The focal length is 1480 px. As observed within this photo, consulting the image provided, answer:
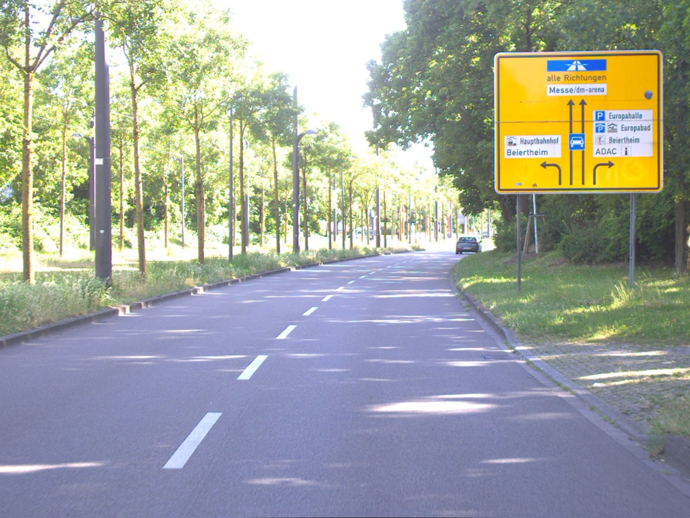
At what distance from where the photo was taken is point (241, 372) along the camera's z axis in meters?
16.2

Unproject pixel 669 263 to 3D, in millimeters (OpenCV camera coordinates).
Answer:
(8799, 122, 39963)

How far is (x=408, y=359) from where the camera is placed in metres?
18.3

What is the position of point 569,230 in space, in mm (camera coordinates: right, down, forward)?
(6905, -877, 45434)

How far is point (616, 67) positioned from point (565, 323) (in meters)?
10.5

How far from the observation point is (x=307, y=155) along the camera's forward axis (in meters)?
74.9

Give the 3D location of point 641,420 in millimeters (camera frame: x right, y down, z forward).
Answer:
(2468, 1329, 12256)

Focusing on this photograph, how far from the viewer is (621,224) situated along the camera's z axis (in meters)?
41.5

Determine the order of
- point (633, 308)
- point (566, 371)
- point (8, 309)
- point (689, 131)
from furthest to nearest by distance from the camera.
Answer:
point (689, 131), point (633, 308), point (8, 309), point (566, 371)

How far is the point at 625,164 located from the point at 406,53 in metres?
34.6

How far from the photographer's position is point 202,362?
17373mm

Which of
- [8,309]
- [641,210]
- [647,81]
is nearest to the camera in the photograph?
[8,309]

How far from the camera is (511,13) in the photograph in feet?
164

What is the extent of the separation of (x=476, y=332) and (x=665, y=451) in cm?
1279

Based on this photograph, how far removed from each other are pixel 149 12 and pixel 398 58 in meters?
40.9

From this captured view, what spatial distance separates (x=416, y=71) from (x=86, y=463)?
184ft

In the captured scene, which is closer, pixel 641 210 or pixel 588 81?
pixel 588 81

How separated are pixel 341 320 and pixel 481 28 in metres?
29.2

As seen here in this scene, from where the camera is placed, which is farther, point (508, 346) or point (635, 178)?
point (635, 178)

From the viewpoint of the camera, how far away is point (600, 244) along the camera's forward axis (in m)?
41.3

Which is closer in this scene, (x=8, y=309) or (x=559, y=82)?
(x=8, y=309)

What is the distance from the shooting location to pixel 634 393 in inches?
558

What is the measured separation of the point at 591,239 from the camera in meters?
41.8
